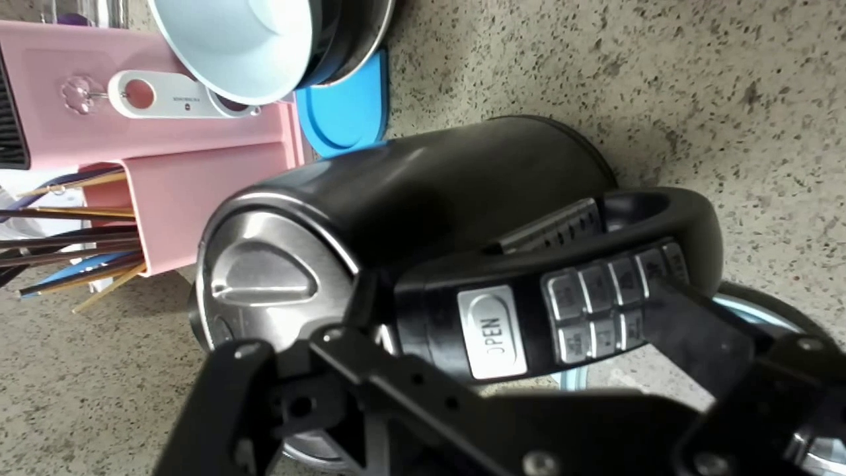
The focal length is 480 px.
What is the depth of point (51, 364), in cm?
53.2
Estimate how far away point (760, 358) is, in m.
0.10
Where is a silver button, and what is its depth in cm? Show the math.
Location: (574, 334)
Edge pixels: (572, 326), (577, 362)
Size in pixels = sqrt((577 - 572)**2 + (362 - 326)**2) = 36 px
Real size ~ 1.2 cm
Distance = focal length * real size / size in pixels = 480 * 1.2 / 36 = 16.0 cm
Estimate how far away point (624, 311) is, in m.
0.16
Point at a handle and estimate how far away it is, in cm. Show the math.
Location: (172, 98)
Edge pixels: (184, 75), (184, 118)
Size in pixels = 118 - 75 = 43 px
Real size ~ 3.4 cm
Distance = focal length * real size / size in pixels = 480 * 3.4 / 43 = 38.0 cm
